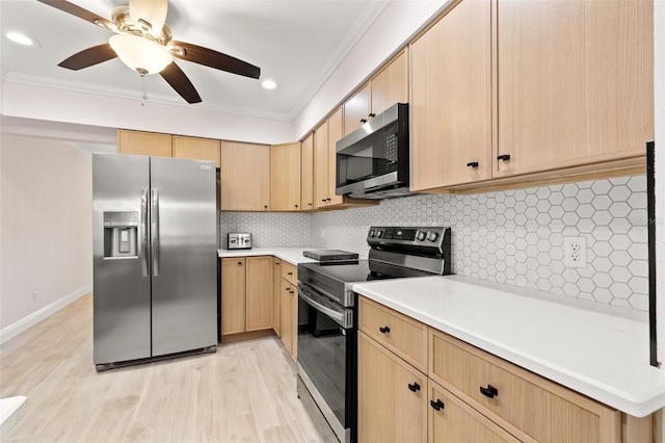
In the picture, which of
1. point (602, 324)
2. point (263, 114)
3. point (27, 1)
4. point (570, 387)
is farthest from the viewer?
point (263, 114)

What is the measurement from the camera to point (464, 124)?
4.10 feet

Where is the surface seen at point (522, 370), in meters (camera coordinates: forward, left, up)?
(0.69, -0.44, -0.34)

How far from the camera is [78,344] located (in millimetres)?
2984

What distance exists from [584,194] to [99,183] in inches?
124

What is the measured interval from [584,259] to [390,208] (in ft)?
4.20

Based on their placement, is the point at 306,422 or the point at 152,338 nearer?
the point at 306,422

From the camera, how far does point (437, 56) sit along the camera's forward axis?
1389 mm

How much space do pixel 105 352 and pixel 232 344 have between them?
3.43ft

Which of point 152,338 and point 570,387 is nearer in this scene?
point 570,387

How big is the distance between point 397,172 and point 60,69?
304cm

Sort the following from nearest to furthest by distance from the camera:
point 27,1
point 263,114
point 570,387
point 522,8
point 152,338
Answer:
point 570,387
point 522,8
point 27,1
point 152,338
point 263,114

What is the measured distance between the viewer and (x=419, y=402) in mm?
1021

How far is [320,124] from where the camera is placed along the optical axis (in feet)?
9.31

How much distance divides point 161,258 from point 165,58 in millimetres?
1605

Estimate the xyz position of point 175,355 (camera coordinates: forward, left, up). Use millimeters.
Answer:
(2742, 1449, -1229)

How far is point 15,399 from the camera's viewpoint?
52 cm

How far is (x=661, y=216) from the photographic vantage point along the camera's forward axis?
61cm

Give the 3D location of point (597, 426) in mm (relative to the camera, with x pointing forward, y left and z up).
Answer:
(560, -499, -386)

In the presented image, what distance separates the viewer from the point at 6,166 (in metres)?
3.21

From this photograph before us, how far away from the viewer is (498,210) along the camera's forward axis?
1.43m

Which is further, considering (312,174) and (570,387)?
(312,174)

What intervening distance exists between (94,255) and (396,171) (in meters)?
2.50
